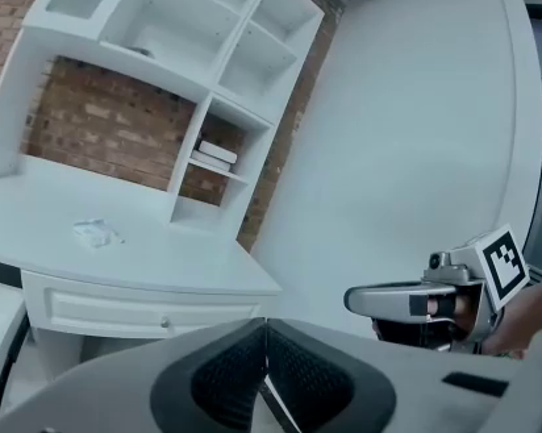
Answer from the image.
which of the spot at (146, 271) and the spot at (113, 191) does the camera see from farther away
the spot at (113, 191)
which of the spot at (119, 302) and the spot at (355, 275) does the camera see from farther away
the spot at (355, 275)
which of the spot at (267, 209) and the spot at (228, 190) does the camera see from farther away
the spot at (267, 209)
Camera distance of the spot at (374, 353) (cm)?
around 6.0 cm
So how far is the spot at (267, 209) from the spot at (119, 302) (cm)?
around 99.2 cm
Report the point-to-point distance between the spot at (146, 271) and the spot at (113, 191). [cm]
around 56.5 cm
